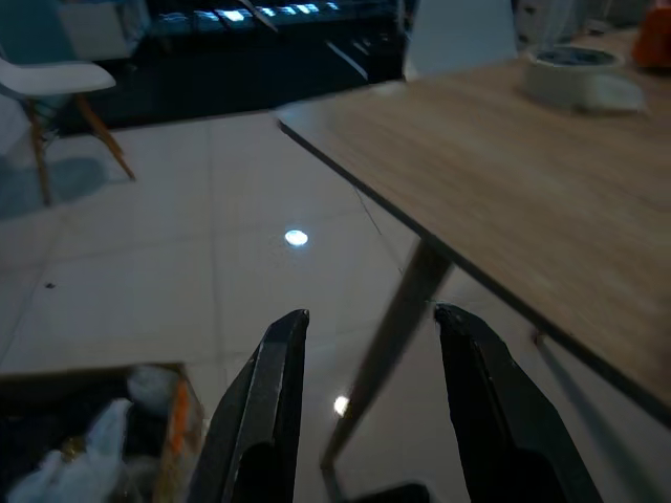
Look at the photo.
Guess how far the point at (626, 219) is from the lens. I need it in meters.
0.238 m or so.
I need to know if the point at (415, 186) is closer than 0.2 m to the camera. (Y/N)
N
does the point at (624, 213) exceed 0.2 m in distance from the camera
(Y/N)
Y
If I'm looking through this camera, how far away is the point at (546, 60)? I need it in meters.
0.400 m, roughly.
Pick the farther one: the point at (535, 133) or the point at (125, 468).
It's the point at (125, 468).
Tell me the distance from the camera to the point at (613, 303). I need it in meters.
0.187 m or so.
